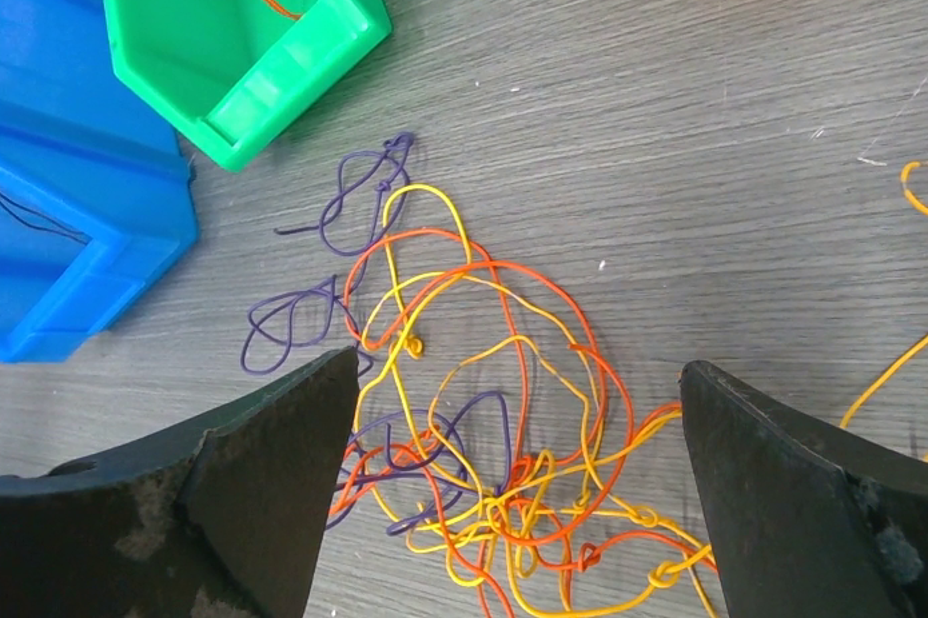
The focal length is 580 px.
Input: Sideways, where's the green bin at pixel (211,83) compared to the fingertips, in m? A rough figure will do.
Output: Left: 0.17 m.
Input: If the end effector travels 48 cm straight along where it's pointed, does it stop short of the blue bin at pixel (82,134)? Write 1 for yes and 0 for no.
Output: 0
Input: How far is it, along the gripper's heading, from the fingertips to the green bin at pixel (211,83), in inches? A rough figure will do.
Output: 8 in.
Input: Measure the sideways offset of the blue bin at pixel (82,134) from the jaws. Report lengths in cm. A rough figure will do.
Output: Left: 25 cm.
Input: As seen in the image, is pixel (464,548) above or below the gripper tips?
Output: Below.
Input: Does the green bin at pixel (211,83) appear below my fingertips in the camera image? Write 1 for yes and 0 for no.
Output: 0.
